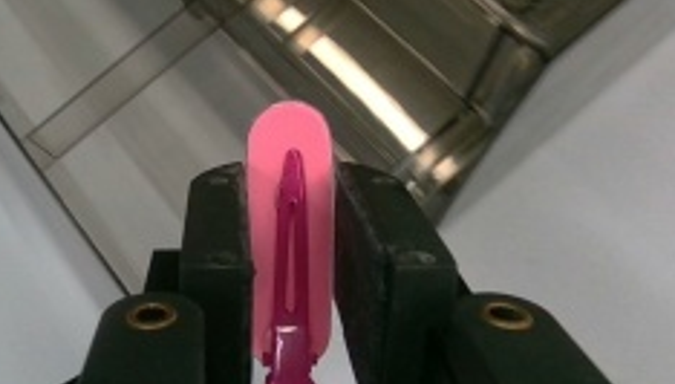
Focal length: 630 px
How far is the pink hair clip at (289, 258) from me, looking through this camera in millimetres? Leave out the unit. 100
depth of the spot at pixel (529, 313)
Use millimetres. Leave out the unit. 78
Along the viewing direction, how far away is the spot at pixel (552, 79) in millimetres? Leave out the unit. 118
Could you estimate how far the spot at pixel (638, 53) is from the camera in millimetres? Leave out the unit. 213
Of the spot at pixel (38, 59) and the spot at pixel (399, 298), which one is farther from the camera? spot at pixel (38, 59)
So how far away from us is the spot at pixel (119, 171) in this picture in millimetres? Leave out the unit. 204
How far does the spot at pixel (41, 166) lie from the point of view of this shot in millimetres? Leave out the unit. 204
